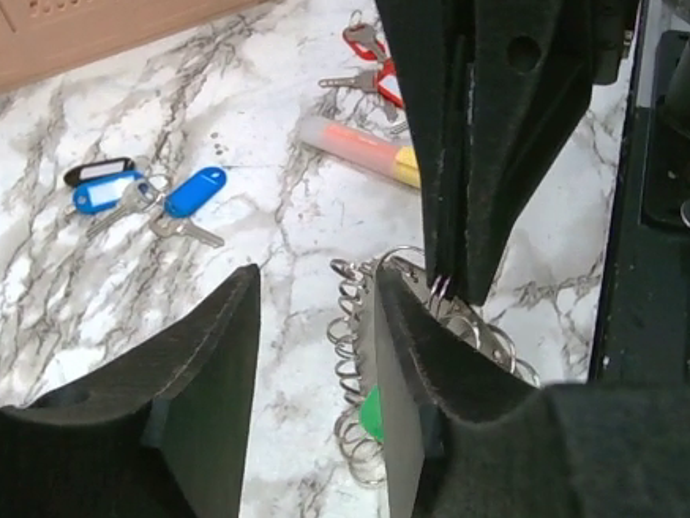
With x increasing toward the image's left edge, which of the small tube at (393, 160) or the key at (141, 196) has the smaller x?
the small tube
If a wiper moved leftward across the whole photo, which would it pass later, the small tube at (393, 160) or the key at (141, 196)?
the key
